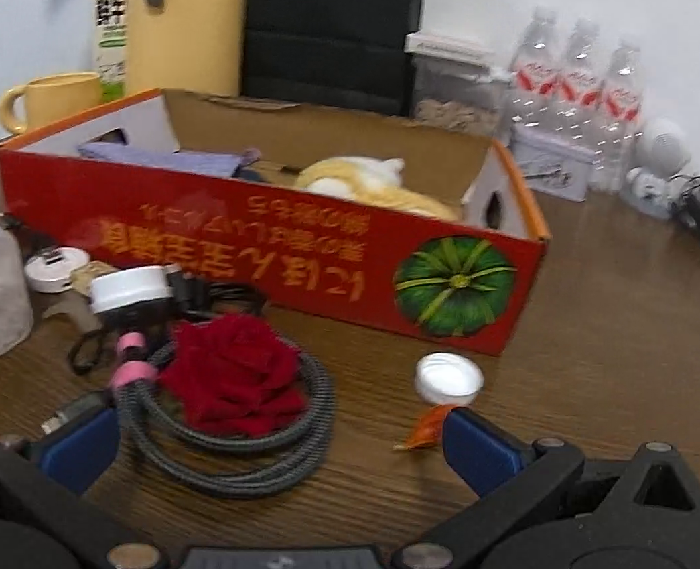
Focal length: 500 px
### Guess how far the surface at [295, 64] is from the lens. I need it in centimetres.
58.6 centimetres

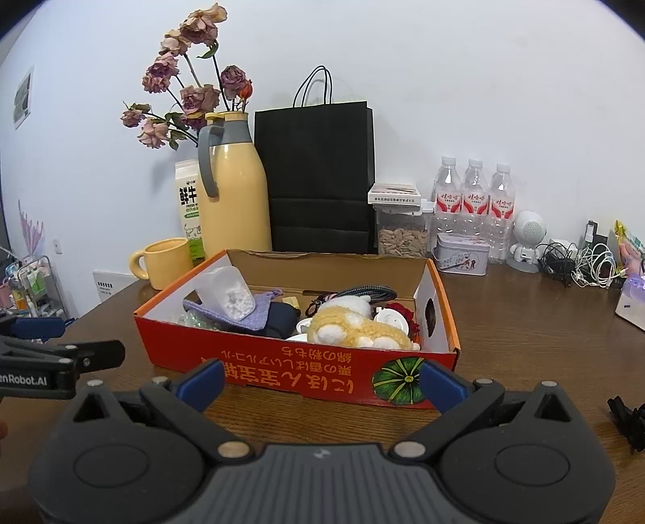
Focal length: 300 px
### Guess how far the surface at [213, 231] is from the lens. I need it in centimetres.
51.6 centimetres

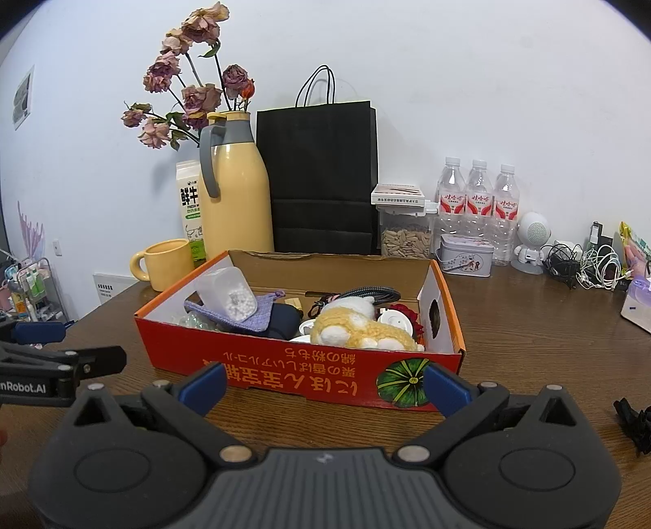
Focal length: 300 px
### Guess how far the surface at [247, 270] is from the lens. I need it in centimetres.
48.3 centimetres

